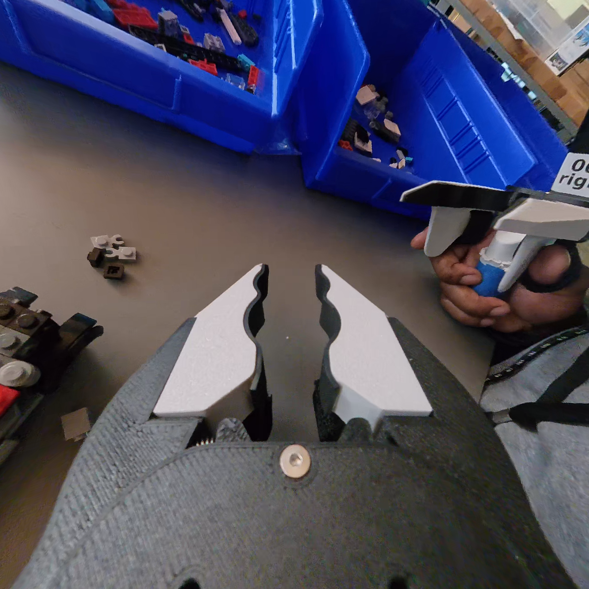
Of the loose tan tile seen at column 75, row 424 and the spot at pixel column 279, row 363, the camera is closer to the loose tan tile seen at column 75, row 424.
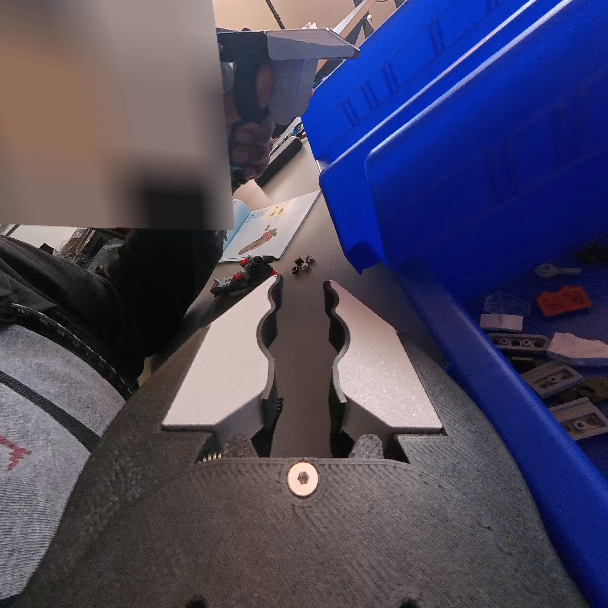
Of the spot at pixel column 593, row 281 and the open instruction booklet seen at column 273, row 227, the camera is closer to the spot at pixel column 593, row 281.
